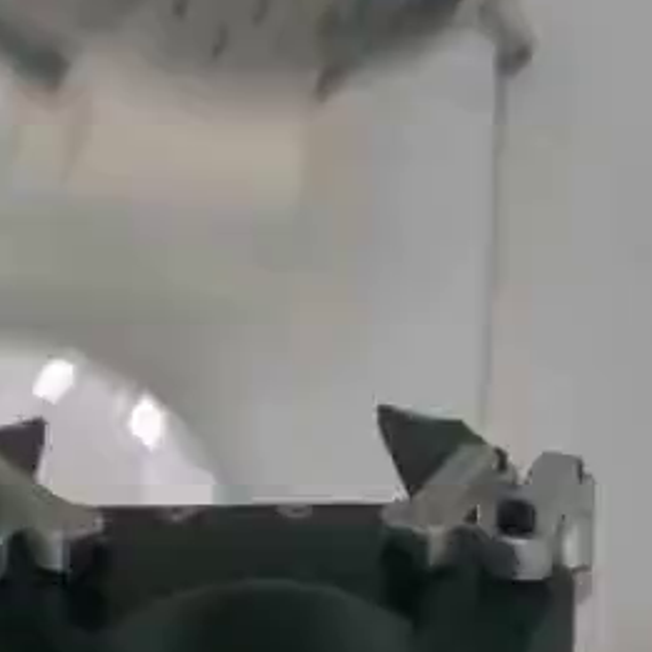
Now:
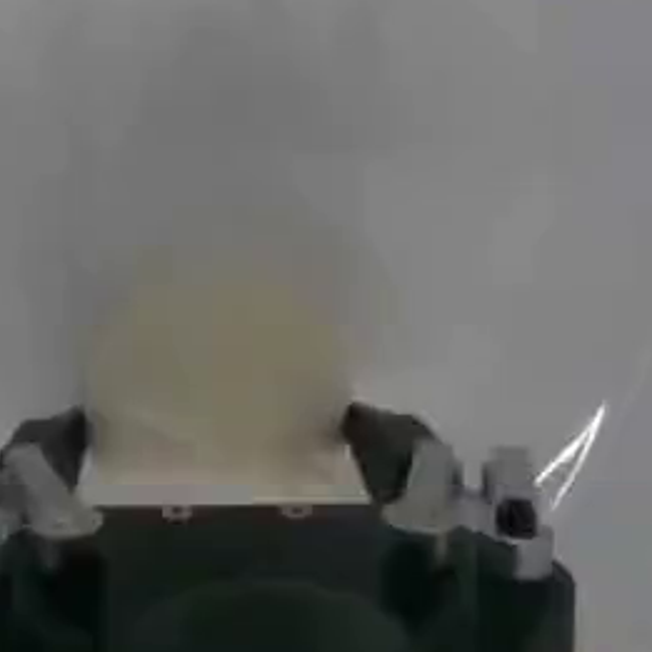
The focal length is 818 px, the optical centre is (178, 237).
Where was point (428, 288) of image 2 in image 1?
out of view
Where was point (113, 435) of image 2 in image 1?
out of view
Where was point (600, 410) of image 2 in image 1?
out of view
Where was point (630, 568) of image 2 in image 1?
out of view
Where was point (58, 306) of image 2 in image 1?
out of view
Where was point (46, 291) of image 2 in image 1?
out of view
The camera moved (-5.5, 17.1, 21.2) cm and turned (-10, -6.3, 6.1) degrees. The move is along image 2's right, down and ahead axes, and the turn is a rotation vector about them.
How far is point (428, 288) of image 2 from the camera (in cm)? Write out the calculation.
In image 1: out of view, so can't triangulate
Estimated depth ~ 25.5 cm
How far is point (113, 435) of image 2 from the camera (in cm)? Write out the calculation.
In image 1: out of view, so can't triangulate
Estimated depth ~ 19.8 cm
